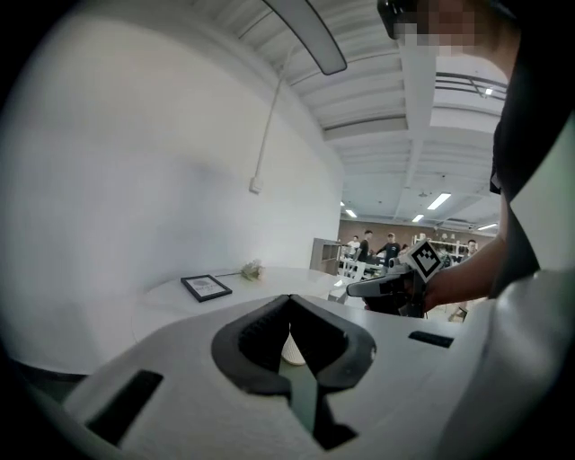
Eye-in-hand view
Question: Does the gap between the lens and point column 181, row 284 exceed 100 centimeters? Write 1 for yes and 0 for no.
Answer: 0

Question: Does the gap between the lens and point column 329, row 115 exceed 80 centimeters? Write 1 for yes and 0 for no.
Answer: 1

Question: Does the gap between the lens and point column 380, row 279 exceed 40 centimeters? Write 1 for yes and 0 for no.
Answer: 0

Question: Does the gap between the lens and point column 271, row 253 exceed 50 centimeters? Write 1 for yes and 0 for no.
Answer: 1

